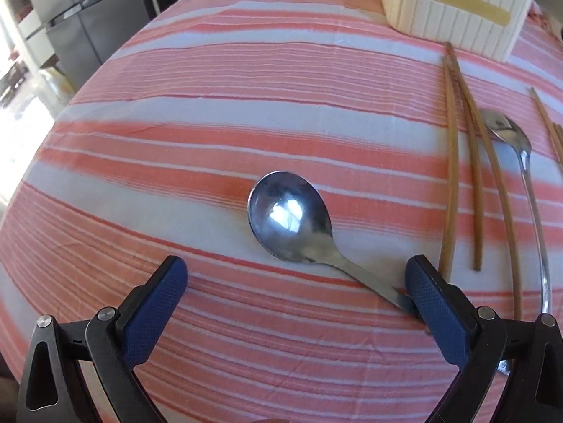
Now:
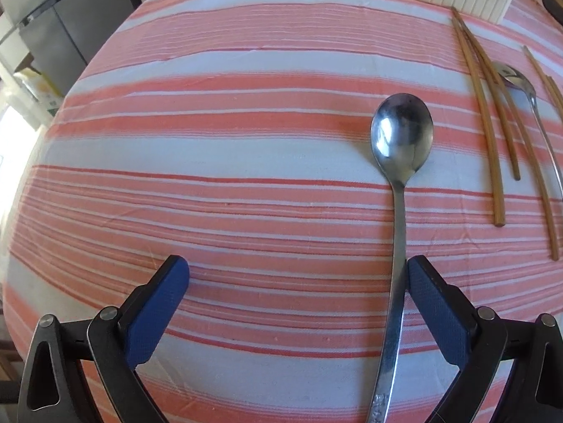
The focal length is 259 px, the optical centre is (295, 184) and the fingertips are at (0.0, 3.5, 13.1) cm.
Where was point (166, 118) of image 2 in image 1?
[111, 162]
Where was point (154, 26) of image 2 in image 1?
[134, 60]
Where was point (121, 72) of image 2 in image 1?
[95, 106]
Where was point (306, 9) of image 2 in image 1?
[270, 50]
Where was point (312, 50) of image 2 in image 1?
[255, 99]
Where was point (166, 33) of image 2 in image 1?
[139, 70]
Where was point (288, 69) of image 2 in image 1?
[224, 120]
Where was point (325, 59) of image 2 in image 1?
[265, 109]
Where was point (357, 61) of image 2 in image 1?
[299, 112]
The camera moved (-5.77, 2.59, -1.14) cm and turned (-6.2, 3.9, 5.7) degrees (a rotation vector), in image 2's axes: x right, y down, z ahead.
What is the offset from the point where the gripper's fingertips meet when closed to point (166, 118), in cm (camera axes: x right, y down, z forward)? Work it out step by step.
In image 1: (111, 162)
Lens distortion: too large to triangulate
Depth: about 14.7 cm
Right of the camera: about -8.2 cm
Down from the camera: about -4.2 cm
From the fingertips = (right, down, depth) - fingertips = (-8.2, -4.2, 14.7) - (0.0, 3.5, 13.1) = (-8.2, -7.7, 1.6) cm
Between the fingers? no
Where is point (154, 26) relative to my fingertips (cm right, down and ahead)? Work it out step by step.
In image 1: (134, 60)
Lens distortion: too large to triangulate
Depth: about 20.7 cm
Right of the camera: about -15.0 cm
Down from the camera: about -16.8 cm
From the fingertips = (right, down, depth) - fingertips = (-15.0, -16.8, 20.7) - (0.0, 3.5, 13.1) = (-15.0, -20.3, 7.6) cm
Between the fingers? no
